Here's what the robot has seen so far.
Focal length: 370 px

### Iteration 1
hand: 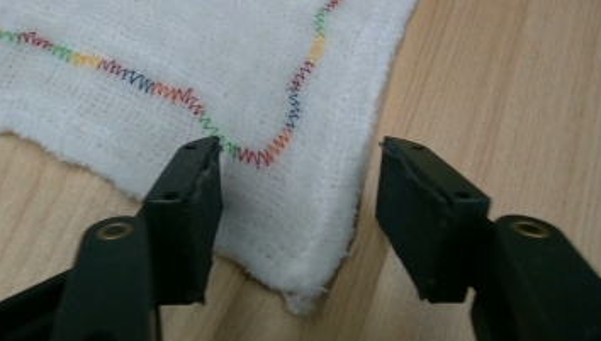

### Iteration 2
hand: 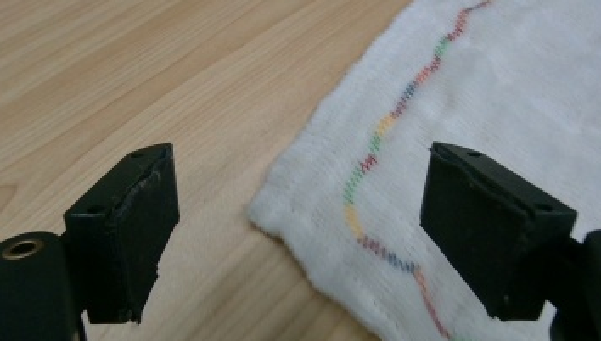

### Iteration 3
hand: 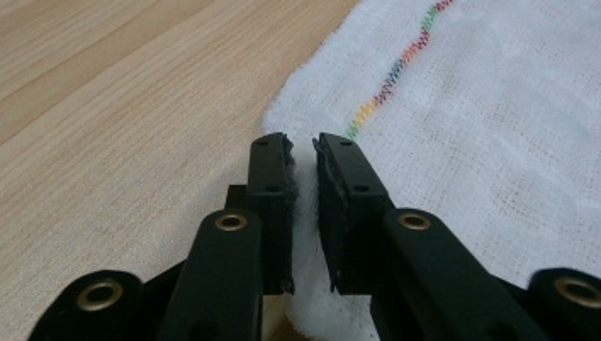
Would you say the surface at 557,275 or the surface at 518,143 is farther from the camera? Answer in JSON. {"result": "surface at 518,143"}
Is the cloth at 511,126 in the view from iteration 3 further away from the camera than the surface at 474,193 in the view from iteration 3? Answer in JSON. {"result": true}
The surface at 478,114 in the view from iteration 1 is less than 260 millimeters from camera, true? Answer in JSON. {"result": true}
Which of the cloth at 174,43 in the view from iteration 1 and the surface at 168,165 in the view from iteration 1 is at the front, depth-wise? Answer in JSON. {"result": "surface at 168,165 in the view from iteration 1"}
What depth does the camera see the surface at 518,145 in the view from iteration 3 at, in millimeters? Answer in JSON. {"result_mm": 134}
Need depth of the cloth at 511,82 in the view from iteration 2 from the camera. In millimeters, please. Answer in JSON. {"result_mm": 180}
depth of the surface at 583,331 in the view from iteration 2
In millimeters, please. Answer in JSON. {"result_mm": 67}
